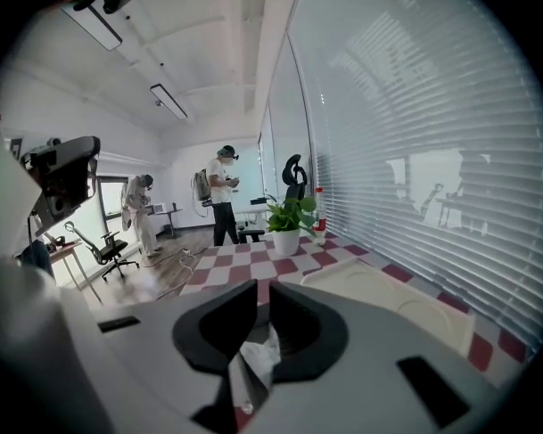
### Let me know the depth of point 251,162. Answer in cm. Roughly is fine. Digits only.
366

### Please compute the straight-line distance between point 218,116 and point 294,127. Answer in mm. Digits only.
3625

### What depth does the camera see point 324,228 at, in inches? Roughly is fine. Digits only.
24

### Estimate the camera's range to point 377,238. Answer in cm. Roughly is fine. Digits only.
43

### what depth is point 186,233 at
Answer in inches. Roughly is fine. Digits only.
133

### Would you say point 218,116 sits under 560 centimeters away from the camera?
yes

